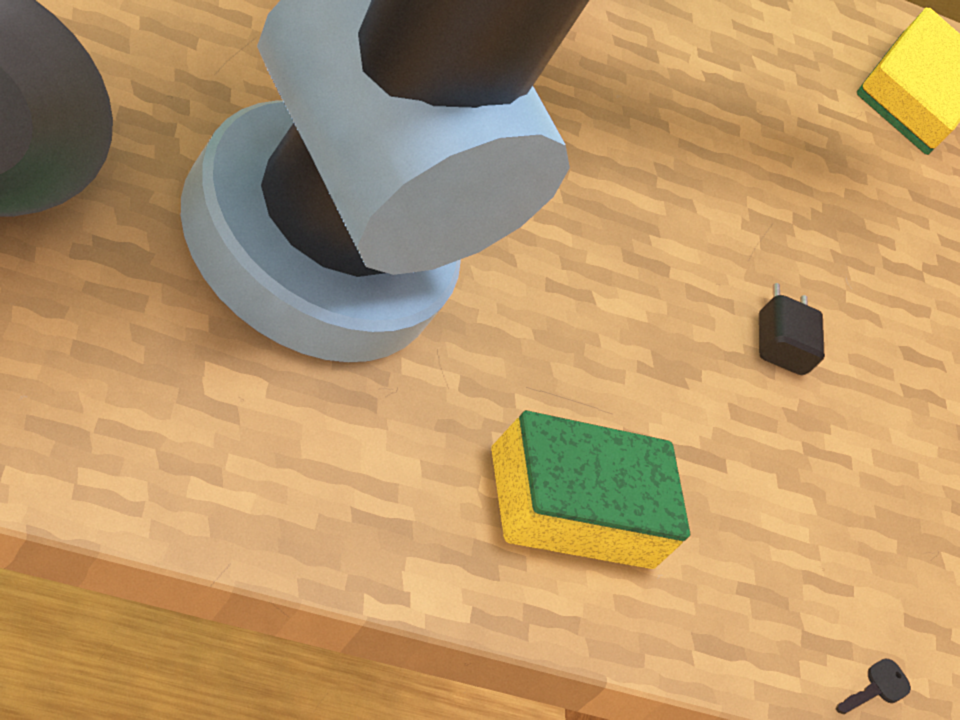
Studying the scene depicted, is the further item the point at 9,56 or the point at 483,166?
the point at 9,56

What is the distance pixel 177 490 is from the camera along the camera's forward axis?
41.10 inches

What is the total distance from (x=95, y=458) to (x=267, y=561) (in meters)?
0.09

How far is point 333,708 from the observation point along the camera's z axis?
2.18 metres

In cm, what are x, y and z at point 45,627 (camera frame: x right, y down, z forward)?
(-39.2, 24.1, 207.3)

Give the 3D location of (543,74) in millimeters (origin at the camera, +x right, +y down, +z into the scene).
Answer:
(37, -167, 1345)

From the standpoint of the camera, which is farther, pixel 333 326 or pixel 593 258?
pixel 593 258

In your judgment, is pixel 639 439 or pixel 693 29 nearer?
pixel 639 439

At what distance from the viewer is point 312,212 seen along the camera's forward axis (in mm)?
1099

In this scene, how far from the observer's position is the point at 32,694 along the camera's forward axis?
2.03 metres

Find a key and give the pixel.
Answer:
(879, 686)

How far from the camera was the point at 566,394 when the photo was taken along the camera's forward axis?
120.3 centimetres

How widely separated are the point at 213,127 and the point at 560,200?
0.694 ft

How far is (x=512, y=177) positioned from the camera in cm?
106.5

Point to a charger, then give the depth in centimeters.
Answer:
(791, 333), 128.4 centimeters

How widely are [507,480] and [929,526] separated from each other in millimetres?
286

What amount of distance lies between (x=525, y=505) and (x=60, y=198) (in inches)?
10.42

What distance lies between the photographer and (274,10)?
1.07 m

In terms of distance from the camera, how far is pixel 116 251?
1107 mm
